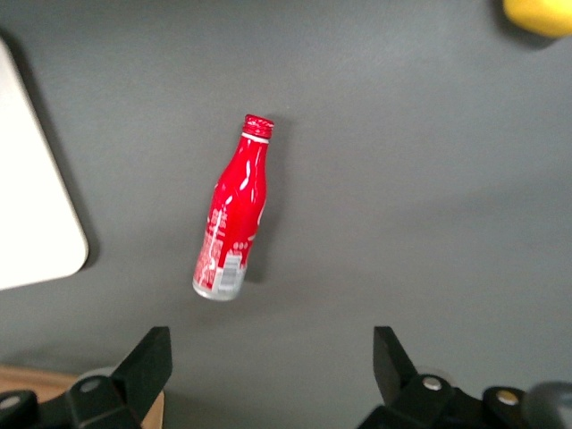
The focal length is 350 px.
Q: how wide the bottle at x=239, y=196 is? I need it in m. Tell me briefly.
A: A grasp on the bottle at x=239, y=196 requires a jaw opening of about 0.05 meters.
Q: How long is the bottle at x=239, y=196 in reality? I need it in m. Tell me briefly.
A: The physical length of the bottle at x=239, y=196 comes to roughly 0.19 meters.
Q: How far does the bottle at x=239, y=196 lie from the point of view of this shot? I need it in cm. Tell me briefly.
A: The range from the camera to the bottle at x=239, y=196 is 33 centimeters.
